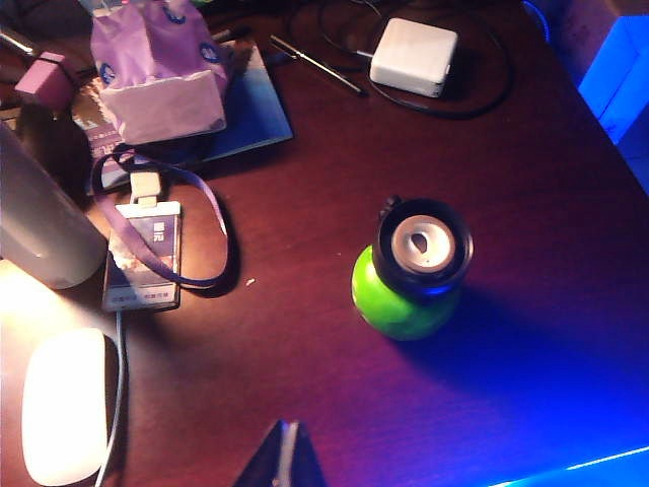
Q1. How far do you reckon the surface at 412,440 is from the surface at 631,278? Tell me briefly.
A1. Best guess: 24 cm.

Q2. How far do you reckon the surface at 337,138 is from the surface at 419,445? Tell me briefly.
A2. Best guess: 30 cm.

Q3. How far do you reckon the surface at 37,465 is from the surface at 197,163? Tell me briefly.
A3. Best guess: 28 cm.

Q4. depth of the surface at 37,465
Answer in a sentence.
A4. I'd estimate 33 cm.

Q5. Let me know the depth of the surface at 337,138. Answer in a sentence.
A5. The depth is 48 cm.

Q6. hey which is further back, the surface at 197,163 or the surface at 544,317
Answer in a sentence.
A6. The farther one is the surface at 197,163.

